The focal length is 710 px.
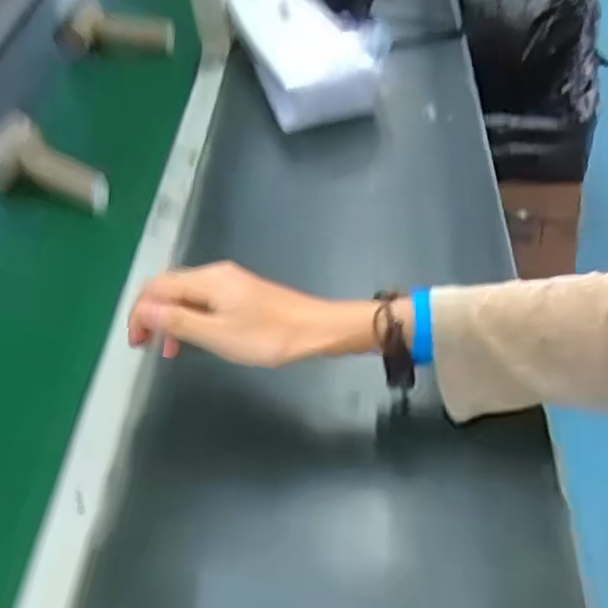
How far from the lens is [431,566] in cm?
48.9

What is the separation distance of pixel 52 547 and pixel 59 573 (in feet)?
0.059

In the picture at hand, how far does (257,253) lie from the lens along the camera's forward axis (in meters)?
0.759

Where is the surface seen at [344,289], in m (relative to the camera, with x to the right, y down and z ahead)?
(0.046, -0.017, 0.781)

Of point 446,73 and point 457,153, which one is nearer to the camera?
point 457,153

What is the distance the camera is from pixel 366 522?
1.639 feet

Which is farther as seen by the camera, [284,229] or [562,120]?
[562,120]

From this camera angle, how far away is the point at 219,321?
44.8 cm

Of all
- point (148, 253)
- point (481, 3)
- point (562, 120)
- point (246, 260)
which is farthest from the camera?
point (481, 3)

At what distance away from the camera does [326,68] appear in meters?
0.802

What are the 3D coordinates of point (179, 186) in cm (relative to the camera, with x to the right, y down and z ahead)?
(-12.3, -11.7, 70.6)

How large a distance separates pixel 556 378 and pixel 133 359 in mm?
296

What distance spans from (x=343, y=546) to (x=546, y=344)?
0.654ft

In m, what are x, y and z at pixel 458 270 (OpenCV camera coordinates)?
(0.169, -0.037, 0.763)

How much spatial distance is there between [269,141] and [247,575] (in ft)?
1.383

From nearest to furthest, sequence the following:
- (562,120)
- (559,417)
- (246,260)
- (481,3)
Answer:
(559,417), (246,260), (562,120), (481,3)

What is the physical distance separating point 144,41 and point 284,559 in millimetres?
676

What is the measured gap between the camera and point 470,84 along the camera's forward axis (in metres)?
0.814

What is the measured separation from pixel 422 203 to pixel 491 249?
9.2cm

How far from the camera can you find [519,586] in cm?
47.6

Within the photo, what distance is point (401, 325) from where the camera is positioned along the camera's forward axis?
0.439m

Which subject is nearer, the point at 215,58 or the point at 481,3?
the point at 215,58

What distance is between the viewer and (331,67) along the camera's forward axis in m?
0.801
